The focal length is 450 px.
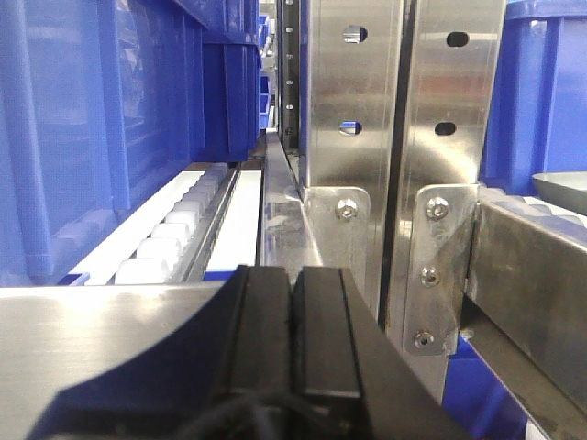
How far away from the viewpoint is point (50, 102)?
8.15 inches

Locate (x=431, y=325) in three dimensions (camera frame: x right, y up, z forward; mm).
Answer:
(104, -89, 318)

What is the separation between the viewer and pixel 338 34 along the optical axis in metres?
0.238

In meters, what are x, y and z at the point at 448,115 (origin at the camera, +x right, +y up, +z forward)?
(0.095, 0.049, 0.262)

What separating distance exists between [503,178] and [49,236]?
1.352ft

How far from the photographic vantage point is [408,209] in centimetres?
28.3

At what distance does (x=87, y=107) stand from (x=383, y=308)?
23.2cm

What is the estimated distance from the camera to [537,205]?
268 millimetres

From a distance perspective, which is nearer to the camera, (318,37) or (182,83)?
(318,37)

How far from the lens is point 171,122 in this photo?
17.04 inches

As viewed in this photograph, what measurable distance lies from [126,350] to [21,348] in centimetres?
3.8

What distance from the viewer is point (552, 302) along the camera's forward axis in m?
0.234

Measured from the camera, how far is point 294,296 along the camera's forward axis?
0.317 feet

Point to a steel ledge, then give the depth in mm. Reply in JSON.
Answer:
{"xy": [91, 348], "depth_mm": 172}

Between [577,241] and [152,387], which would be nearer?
[152,387]

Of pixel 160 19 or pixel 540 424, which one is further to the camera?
pixel 160 19

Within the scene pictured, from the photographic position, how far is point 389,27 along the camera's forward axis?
0.240 metres

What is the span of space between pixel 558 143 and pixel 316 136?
11.72 inches
